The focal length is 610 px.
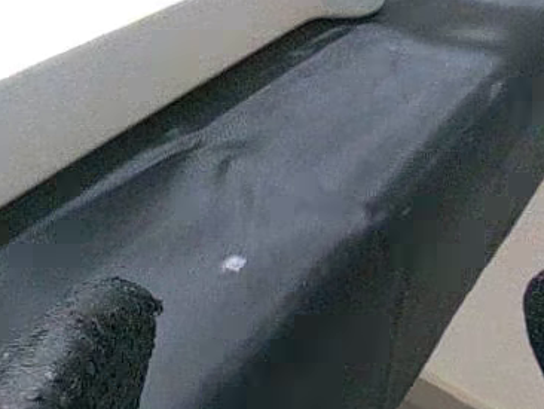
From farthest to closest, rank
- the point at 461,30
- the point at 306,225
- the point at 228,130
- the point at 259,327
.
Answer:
1. the point at 461,30
2. the point at 228,130
3. the point at 306,225
4. the point at 259,327

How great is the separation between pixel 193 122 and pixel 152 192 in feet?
0.136

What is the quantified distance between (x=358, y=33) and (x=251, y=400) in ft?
0.646

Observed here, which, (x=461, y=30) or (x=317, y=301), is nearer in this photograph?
(x=317, y=301)

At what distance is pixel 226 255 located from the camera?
162mm

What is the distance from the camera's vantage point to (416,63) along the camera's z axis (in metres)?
0.263

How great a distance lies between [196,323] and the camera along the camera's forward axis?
14.2cm

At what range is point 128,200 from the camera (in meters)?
0.179

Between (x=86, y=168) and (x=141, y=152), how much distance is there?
0.060ft

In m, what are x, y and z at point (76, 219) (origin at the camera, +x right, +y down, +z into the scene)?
(-0.055, 0.004, 0.172)

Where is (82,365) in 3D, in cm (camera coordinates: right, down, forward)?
(-2.3, 1.9, 7.2)

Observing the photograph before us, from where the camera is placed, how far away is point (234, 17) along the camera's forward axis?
231 millimetres

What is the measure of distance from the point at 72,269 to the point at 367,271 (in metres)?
0.081

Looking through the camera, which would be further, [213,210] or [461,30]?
[461,30]

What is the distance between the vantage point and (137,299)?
0.095m

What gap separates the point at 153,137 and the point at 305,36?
0.104 m

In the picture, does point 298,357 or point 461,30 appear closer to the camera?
point 298,357

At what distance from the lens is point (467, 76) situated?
256 millimetres

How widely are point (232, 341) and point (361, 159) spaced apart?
0.288 feet

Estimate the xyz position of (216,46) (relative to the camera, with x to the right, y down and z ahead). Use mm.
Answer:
(-20, -58, 229)

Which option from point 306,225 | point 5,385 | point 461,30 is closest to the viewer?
point 5,385

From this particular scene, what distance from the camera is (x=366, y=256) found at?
0.171 meters

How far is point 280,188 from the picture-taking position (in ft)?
0.614
